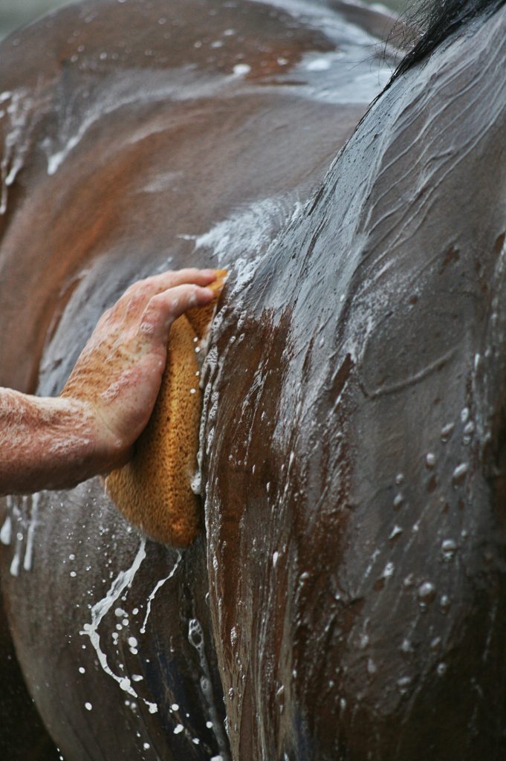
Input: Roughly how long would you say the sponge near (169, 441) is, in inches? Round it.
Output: 7 inches.
